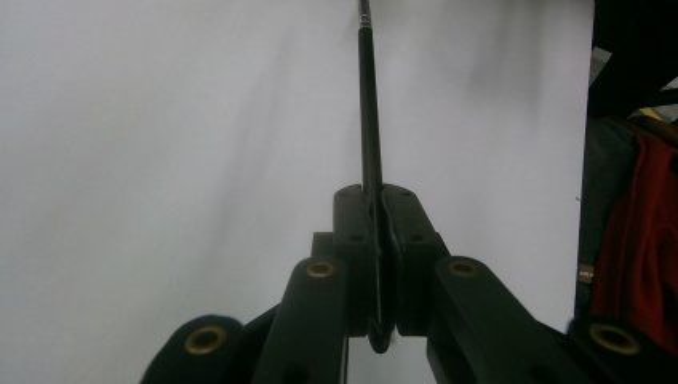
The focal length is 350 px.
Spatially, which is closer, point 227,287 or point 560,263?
point 227,287

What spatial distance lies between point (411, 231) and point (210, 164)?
0.13 meters

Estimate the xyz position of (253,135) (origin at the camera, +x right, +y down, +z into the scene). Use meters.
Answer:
(-0.047, -0.031, 0.189)

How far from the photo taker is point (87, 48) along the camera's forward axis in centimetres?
19.1

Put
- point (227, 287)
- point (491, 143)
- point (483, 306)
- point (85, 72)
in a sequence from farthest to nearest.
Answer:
point (491, 143) → point (85, 72) → point (227, 287) → point (483, 306)

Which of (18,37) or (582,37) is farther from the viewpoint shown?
(582,37)

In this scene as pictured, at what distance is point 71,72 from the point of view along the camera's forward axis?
7.19 inches

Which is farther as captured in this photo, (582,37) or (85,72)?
(582,37)

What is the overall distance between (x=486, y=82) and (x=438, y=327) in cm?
21.8

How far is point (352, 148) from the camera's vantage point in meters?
0.20

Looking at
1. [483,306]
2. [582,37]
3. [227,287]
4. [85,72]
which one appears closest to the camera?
[483,306]

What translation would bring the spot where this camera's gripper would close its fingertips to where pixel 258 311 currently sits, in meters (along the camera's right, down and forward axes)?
(-0.045, 0.044, 0.038)

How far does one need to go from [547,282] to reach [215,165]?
185 millimetres

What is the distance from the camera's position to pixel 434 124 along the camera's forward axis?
21.8 centimetres

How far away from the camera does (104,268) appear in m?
0.15

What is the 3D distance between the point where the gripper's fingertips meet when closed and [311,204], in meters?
0.07

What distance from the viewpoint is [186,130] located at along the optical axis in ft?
0.60

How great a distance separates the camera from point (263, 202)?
173 millimetres

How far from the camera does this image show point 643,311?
221 mm

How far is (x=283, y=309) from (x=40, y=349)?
0.13 metres

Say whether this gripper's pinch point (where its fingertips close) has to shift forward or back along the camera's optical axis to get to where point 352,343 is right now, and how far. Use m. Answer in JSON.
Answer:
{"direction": "forward", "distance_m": 0.039}

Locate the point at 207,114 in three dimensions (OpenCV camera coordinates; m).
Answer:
(-0.072, -0.043, 0.188)

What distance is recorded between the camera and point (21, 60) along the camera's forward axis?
0.18 m

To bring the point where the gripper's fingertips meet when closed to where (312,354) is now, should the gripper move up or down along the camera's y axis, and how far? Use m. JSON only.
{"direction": "down", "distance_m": 0.016}

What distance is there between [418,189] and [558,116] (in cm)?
13.2

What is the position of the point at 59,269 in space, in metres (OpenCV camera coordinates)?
(-0.116, 0.032, 0.143)

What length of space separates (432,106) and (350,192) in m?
0.14
